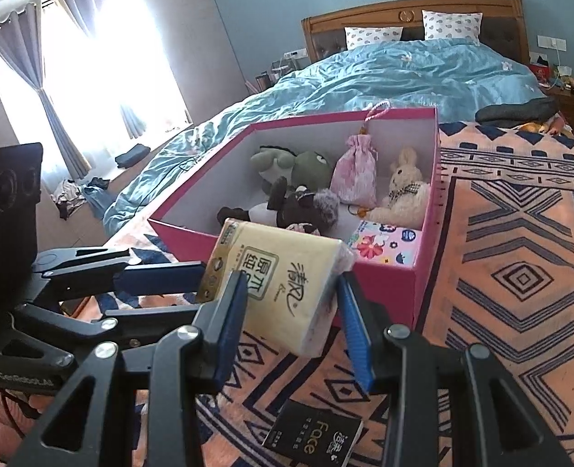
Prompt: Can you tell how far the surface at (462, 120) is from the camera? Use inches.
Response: approximately 27.6 in

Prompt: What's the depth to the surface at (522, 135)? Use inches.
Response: approximately 13.6 in

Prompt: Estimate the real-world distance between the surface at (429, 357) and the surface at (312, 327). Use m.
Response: approximately 0.055 m

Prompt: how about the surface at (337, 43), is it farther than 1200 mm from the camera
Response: yes

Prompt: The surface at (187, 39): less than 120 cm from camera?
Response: no

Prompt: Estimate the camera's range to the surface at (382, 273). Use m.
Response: approximately 0.161 m

